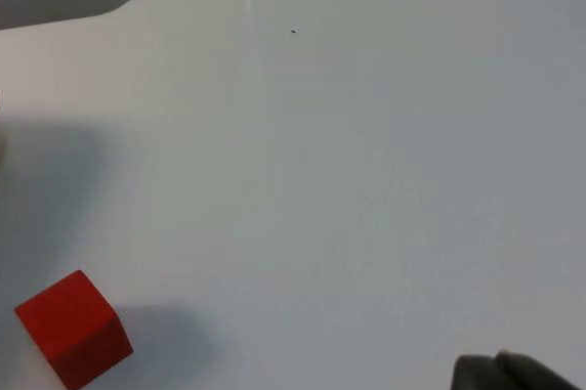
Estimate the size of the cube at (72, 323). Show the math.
True size ≈ 6.8 cm
Opposite edges: (48, 288), (104, 370)
Apparent size = √((104 - 48)² + (370 - 288)²) = 99 px
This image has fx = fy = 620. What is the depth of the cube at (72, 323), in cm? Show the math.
Distance from the camera = focal length · true size / apparent size = 620 · 6.8 / 99 = 42.6 cm
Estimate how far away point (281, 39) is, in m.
0.664
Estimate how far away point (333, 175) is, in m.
0.536
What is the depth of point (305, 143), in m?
0.563
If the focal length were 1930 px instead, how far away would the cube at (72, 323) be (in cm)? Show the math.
Distance from the camera = focal length · true size / apparent size = 1930 · 6.8 / 99 = 132.6 cm
